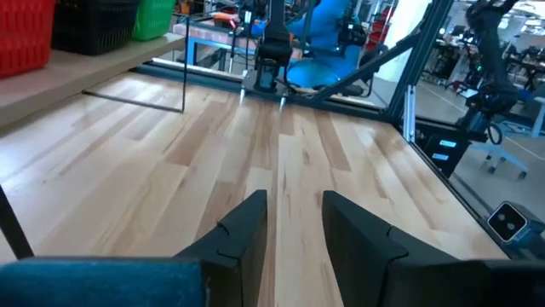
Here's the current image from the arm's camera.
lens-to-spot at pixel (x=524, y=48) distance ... 302.4 centimetres
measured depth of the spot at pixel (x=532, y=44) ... 298.7 centimetres
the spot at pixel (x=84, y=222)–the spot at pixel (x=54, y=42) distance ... 18.3 centimetres
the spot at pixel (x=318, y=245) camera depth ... 32.2 centimetres
